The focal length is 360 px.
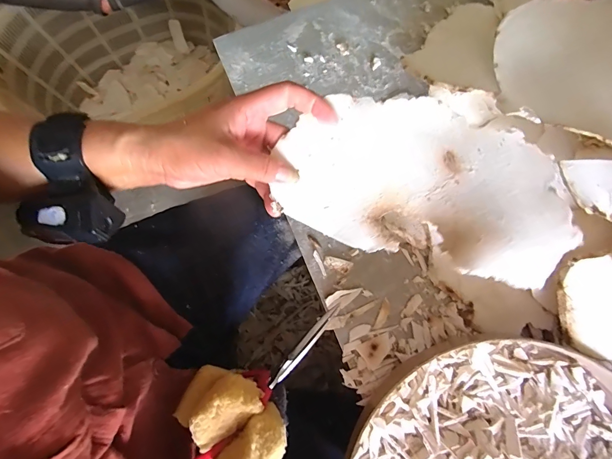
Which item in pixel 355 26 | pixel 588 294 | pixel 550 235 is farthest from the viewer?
pixel 355 26

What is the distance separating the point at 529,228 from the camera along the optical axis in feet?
0.796

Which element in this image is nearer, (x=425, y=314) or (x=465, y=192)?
(x=465, y=192)

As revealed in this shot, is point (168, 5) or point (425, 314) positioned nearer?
point (425, 314)

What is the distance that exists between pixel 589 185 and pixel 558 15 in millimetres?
157

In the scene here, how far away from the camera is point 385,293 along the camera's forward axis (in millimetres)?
396

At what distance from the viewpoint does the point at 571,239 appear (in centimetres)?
23.7

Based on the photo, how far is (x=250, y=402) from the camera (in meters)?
0.289

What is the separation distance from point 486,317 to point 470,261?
169 millimetres

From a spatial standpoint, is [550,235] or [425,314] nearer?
[550,235]

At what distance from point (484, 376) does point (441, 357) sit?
42 mm

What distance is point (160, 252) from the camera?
1.317 feet

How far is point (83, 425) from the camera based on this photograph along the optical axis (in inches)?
8.83

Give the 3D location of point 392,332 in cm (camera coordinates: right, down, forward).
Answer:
(9.3, 11.0, 38.4)

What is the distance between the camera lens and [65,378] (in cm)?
21.4

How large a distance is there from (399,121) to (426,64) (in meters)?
0.121

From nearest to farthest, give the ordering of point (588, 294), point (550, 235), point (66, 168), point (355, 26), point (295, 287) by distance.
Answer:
1. point (550, 235)
2. point (66, 168)
3. point (588, 294)
4. point (355, 26)
5. point (295, 287)

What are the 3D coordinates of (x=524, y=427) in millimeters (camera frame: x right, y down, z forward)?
(205, 186, 339)

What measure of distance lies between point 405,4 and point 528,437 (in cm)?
52.5

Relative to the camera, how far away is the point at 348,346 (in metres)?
0.380

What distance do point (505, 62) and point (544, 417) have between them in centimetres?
32.9

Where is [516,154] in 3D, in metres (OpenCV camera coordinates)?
(0.148, -0.053, 0.255)

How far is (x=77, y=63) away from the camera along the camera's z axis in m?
1.005
